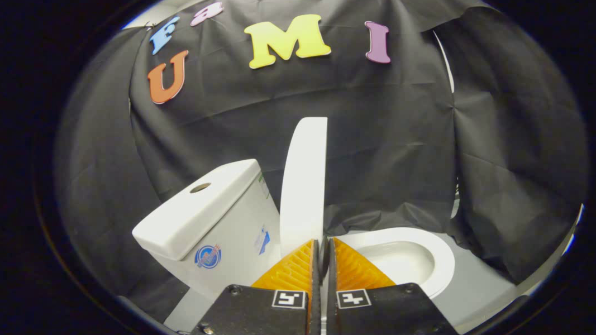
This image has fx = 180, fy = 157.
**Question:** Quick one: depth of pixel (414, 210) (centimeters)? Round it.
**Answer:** 101 cm

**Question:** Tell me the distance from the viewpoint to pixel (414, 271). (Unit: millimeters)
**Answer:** 369 mm

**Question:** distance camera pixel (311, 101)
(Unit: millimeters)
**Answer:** 811 mm

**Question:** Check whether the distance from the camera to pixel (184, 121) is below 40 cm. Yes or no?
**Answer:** no

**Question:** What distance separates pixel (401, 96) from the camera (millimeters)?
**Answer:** 755 mm

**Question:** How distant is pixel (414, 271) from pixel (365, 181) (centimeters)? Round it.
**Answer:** 72 cm

